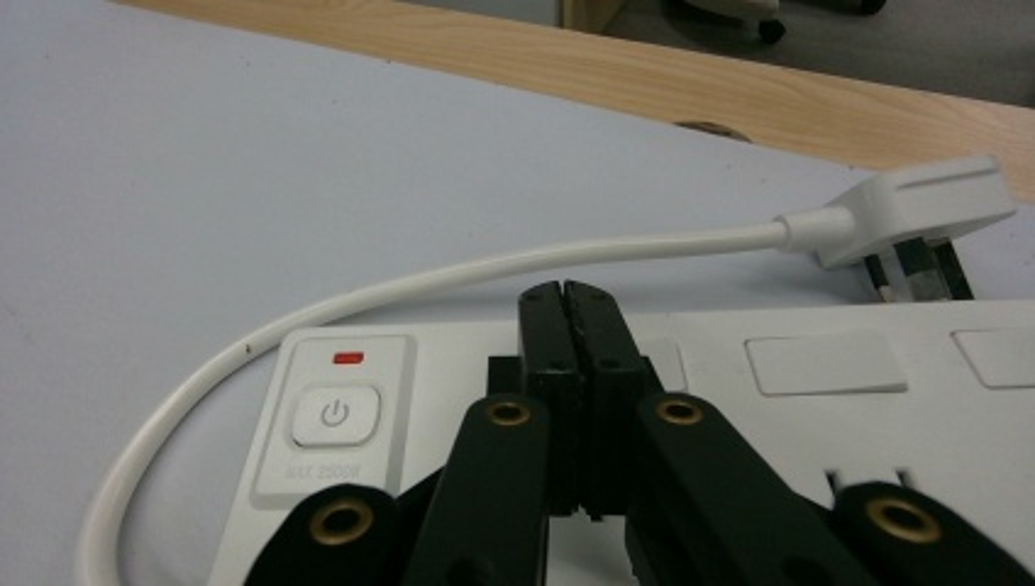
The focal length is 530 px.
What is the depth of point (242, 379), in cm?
14.6
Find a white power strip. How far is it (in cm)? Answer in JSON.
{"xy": [867, 391], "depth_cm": 10.6}
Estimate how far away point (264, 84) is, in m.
0.247
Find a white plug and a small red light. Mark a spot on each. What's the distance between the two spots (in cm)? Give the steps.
White plug: pixel (933, 201), depth ≈ 12.8 cm
Small red light: pixel (347, 357), depth ≈ 11.8 cm
Gap across the image ≈ 14.4 cm
Depth gap = 12.8 - 11.8 = 1.0 cm
Distance = sqrt(gap across the image^2 + depth gap^2) = sqrt(14.4^2 + 1.0^2) = 14.4 cm
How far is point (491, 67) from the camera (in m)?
0.284
